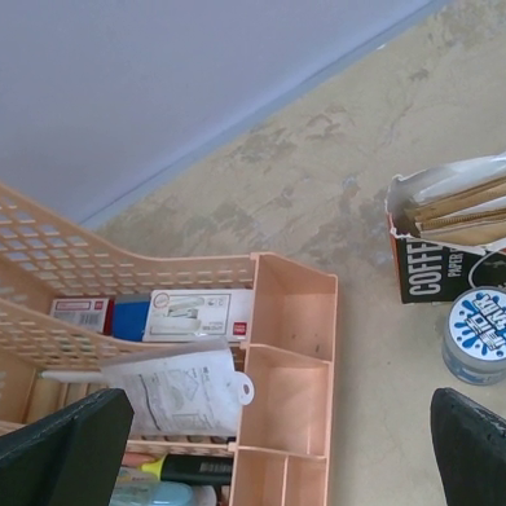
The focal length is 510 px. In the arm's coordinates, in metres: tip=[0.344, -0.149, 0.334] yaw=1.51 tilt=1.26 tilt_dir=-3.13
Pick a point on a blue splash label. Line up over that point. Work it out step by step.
Blue splash label: at (487, 317)
Going straight down, the gripper lands at: (372, 492)
Gap right in the image ≈ 0.103 m
Gap up in the image ≈ 0.120 m
Image right, in the arm's axes = (cos(yaw), sin(yaw)) = (cos(1.51), sin(1.51)) = (0.061, 0.998)
Image up, in the arm's axes = (-sin(yaw), cos(yaw)) = (-0.998, 0.061)
Move = gap right × image right + gap up × image up = 0.103 × (0.061, 0.998) + 0.120 × (-0.998, 0.061) = (-0.113, 0.110) m
Target = tip + move = (0.344, -0.149) + (-0.113, 0.110) = (0.231, -0.039) m
Length of the move = √((-0.113)² + 0.110²) = 0.158 m
Lined up to begin with (within 0.02 m)? 0.158 ≥ 0.02, so no
